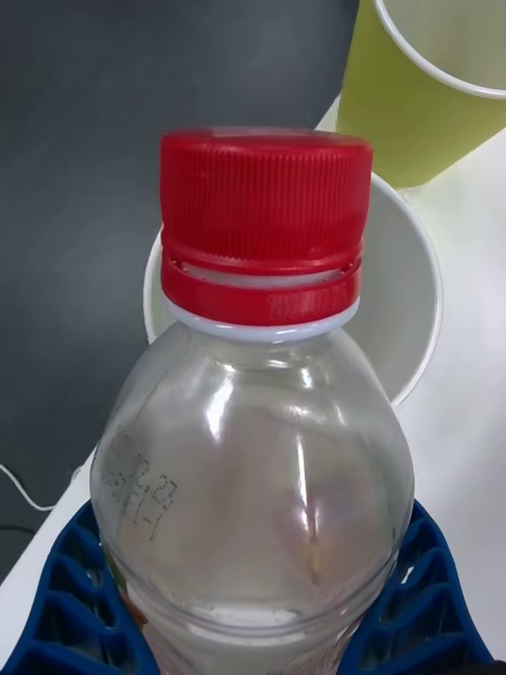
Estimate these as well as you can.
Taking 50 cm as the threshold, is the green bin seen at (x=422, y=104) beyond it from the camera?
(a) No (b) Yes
a
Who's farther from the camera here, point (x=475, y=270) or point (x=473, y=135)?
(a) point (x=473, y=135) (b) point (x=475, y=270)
b
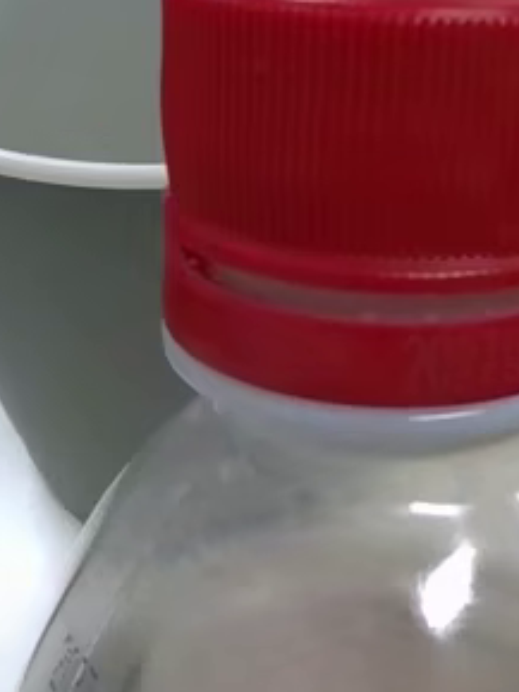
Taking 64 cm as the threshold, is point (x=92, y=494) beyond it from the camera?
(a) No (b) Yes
a
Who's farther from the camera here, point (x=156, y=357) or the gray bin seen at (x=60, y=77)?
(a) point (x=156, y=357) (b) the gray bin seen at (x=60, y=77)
b
